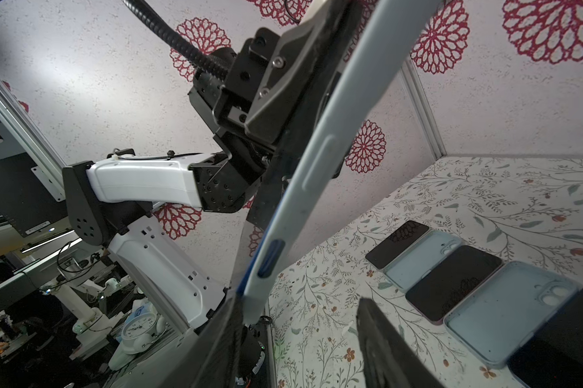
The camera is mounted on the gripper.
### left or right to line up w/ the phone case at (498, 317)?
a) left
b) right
b

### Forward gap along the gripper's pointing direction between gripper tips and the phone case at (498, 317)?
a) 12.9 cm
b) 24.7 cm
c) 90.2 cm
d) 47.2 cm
a

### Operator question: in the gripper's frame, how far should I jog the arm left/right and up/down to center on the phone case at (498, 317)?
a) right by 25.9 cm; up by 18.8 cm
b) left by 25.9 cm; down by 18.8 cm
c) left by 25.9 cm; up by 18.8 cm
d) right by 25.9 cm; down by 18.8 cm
d

